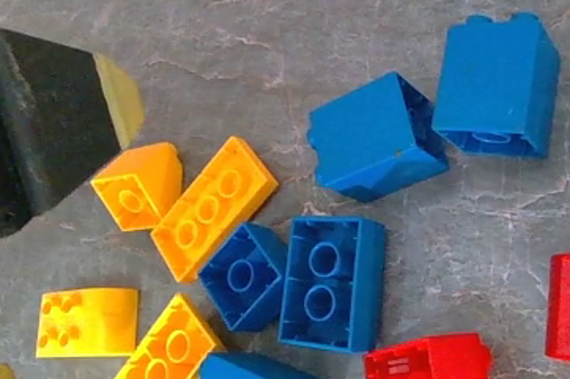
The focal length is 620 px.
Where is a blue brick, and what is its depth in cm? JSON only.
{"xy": [501, 65], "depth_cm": 20.0}
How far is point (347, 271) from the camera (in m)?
0.23
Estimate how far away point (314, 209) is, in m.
0.26
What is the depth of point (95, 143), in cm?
21.0
